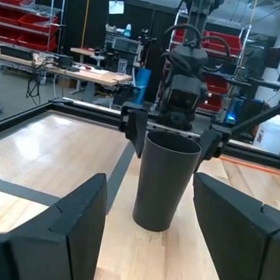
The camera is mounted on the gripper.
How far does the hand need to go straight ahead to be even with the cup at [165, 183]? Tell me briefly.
Estimated 194 mm.
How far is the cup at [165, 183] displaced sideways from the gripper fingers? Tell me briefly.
Looks like 36 mm right.
